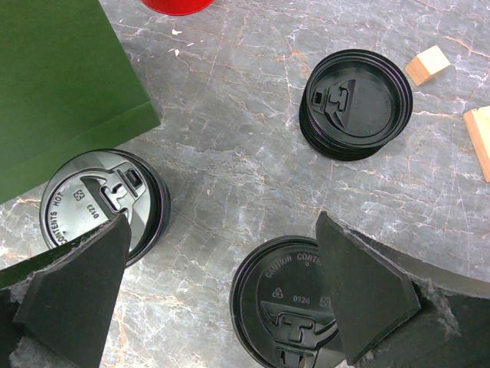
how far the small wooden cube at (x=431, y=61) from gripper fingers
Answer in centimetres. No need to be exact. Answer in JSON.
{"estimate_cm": 31}

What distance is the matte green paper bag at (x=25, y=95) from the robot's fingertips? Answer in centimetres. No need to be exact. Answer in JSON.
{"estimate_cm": 15}

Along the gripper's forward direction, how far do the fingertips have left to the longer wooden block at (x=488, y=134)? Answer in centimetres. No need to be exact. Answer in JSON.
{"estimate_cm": 16}

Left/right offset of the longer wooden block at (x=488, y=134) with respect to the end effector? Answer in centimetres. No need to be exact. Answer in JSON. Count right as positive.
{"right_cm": 26}

